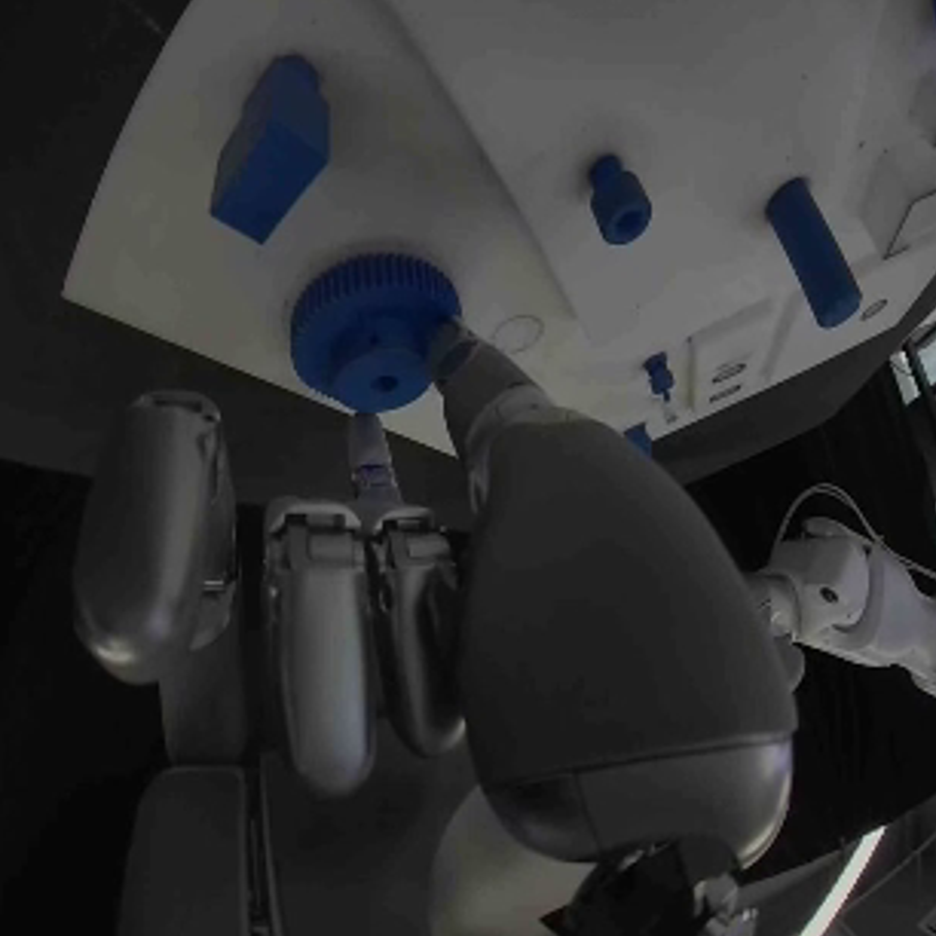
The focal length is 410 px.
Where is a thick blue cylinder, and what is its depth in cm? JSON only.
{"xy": [824, 276], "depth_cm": 9.0}
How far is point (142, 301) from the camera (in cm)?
10.0
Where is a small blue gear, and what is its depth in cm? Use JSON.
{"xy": [359, 331], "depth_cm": 11.9}
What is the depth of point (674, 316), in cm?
18.2
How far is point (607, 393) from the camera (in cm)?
24.3
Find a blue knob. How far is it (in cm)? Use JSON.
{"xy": [619, 203], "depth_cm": 8.2}
